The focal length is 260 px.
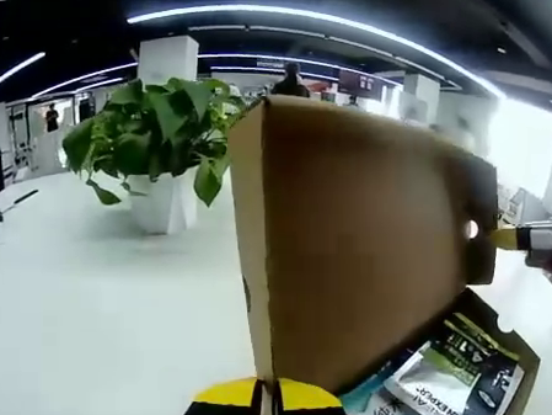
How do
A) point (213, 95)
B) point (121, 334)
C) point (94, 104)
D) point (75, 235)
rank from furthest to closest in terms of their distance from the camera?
1. point (94, 104)
2. point (75, 235)
3. point (213, 95)
4. point (121, 334)

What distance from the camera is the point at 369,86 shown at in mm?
2779

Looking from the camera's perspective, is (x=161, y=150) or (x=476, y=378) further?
(x=161, y=150)

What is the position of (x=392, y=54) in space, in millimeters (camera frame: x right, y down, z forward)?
(2204, -3061, 4017)

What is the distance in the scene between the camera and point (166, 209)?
442 millimetres

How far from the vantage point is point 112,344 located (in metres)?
0.230

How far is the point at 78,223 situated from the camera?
1.582ft

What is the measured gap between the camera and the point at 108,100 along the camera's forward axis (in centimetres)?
33.7

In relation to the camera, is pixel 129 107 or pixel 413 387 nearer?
pixel 413 387

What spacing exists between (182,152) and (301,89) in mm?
2366

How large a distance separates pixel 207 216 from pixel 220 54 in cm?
592.1

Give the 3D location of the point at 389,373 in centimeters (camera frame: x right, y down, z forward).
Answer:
(11.1, 15.1, 19.1)

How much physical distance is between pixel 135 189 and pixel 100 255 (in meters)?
0.139

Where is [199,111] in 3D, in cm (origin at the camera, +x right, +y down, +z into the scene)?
(-10.5, -14.0, 34.1)

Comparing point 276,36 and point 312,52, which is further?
point 312,52

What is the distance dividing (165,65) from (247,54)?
1887 millimetres

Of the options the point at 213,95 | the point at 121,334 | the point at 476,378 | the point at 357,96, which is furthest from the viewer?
the point at 357,96

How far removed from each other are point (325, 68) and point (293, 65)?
3.488 meters

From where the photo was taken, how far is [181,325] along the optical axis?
27.5cm

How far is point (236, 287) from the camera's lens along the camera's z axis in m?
0.353

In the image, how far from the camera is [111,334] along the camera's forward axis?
0.242 m

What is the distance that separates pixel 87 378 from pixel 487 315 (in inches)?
18.86

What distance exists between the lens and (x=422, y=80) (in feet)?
14.085
